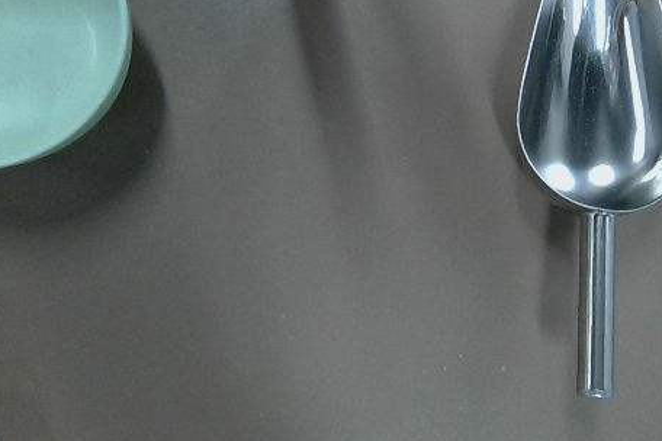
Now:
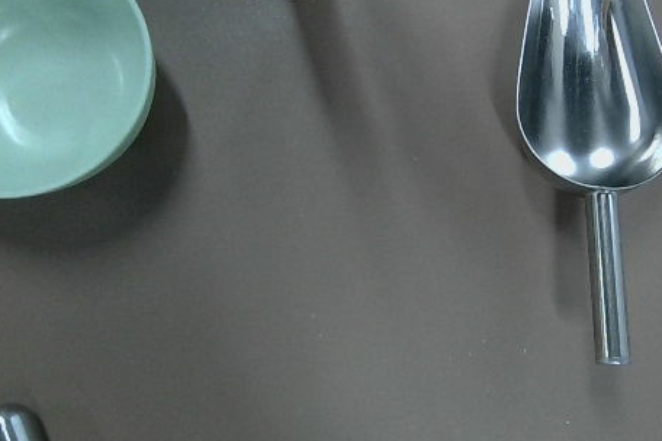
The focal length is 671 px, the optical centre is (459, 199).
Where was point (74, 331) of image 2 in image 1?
[27, 313]
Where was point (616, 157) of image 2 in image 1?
[617, 175]
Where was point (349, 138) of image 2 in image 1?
[336, 130]
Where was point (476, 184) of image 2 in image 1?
[468, 190]
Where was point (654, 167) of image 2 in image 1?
[655, 190]
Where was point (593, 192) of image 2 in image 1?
[589, 212]
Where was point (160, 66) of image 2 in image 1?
[139, 35]
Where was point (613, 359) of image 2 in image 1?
[595, 391]
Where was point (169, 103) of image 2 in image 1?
[146, 76]
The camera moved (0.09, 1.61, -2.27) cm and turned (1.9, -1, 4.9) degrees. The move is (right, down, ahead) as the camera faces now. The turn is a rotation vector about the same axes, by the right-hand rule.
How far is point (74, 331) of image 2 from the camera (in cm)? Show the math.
Same point in image 1: (27, 313)
Lens distortion: small
Corrected for the turn = (27, 313) rotated by (-1.9, 1, -4.9) degrees = (53, 371)
Shift in y = 371 - 331 = 40 px
Pixels from centre = 371 - 199 = 172 px
Depth = (focal length * move down - pixels from centre * move ahead) / shift = (671 * 1.61 - 172 * (-2.27)) / 40 = (1080.31 - (-390.44)) / 40 = 1470.75 / 40 = 36.8 cm
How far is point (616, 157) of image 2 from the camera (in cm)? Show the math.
Same point in image 1: (617, 175)
Lens distortion: small
Corrected for the turn = (617, 175) rotated by (-1.9, 1, -4.9) degrees = (628, 183)
Shift in y = 183 - 157 = 26 px
Pixels from centre = 183 - 199 = -16 px
Depth = (focal length * move down - pixels from centre * move ahead) / shift = (671 * 1.61 - (-16) * (-2.27)) / 26 = (1080.31 - 36.32) / 26 = 1043.99 / 26 = 40.2 cm
